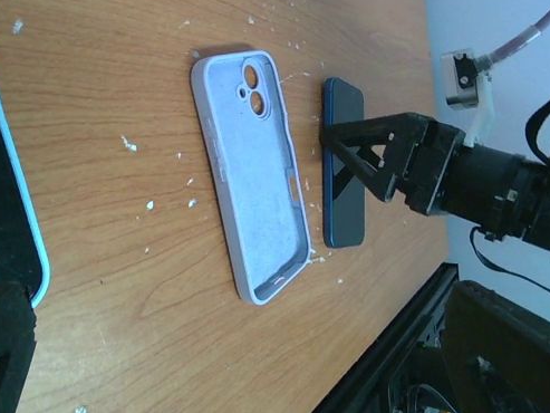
How big is the sideways gap from the hand to the lavender silicone phone case near 250,146, and which way (millimeters)?
Right: 9 mm
Question for the scene: gripper goes 450 mm ahead in its facing direction — is the lavender silicone phone case near 250,146 still beyond it?
[a] No
[b] Yes
[a] No
